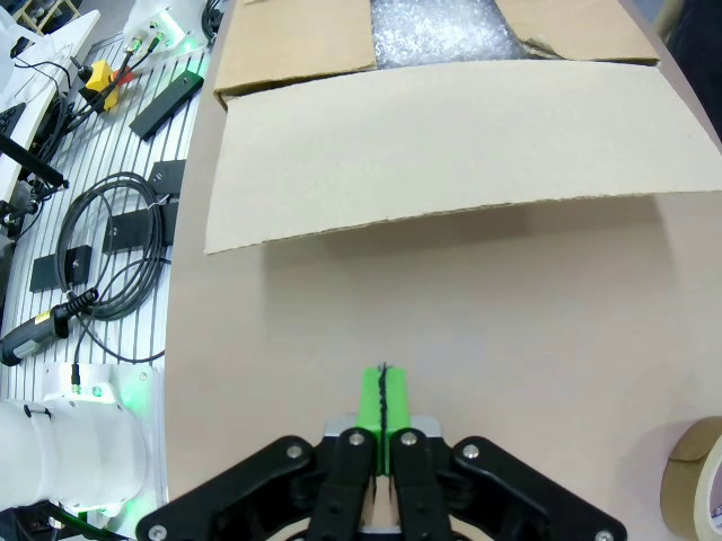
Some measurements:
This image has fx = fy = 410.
### Tell me the distance from the camera to the surface at (396, 194). Use centimeters.
Approx. 20.0 centimetres

### Which lies at the greater depth: the surface at (329, 153) or the surface at (311, 256)?
The surface at (311, 256)

### How far from the camera would you say the surface at (410, 462) is? Use centimeters.
Approx. 9.4 centimetres

### How far off is the surface at (366, 201) from whoever took this picture? Use centimeters.
Approx. 20.1 centimetres

### If I'm looking through this camera, how far away is the surface at (405, 106)? Use centimeters.
Approx. 22.8 centimetres

### Distance of the surface at (405, 106) relative to the surface at (366, 201)? Use centimeters.
Approx. 7.5 centimetres

